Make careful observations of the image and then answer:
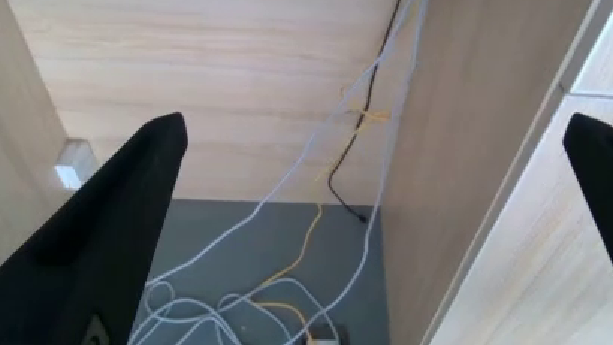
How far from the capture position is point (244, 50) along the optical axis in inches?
37.47

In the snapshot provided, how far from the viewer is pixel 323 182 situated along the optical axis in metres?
1.21

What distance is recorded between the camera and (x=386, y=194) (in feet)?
3.79

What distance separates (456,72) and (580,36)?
307mm

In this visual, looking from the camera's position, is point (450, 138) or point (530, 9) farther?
point (450, 138)

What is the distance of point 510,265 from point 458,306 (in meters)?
0.12

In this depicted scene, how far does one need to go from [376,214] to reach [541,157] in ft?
2.61

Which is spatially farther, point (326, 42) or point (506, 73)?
point (326, 42)

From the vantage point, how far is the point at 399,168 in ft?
3.37

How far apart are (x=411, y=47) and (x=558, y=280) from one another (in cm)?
48.6

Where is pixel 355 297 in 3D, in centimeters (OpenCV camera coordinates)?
(10.9, 27.5, 112.1)

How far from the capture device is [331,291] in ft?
3.70

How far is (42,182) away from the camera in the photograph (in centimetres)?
105.7

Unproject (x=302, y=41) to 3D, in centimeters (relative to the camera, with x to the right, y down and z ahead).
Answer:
(-0.5, -23.6, 92.9)

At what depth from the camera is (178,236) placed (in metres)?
1.22

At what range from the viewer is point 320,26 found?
2.967 feet

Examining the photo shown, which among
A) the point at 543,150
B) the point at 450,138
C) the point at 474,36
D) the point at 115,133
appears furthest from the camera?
the point at 115,133

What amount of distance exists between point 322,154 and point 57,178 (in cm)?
55.1

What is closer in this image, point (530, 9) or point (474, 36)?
point (530, 9)

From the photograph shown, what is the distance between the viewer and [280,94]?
40.38 inches

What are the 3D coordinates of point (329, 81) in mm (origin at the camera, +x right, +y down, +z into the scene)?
(47, -174, 991)

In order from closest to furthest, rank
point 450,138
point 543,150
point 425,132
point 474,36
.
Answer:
point 543,150 → point 474,36 → point 450,138 → point 425,132

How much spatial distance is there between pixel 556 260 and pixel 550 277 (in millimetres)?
38
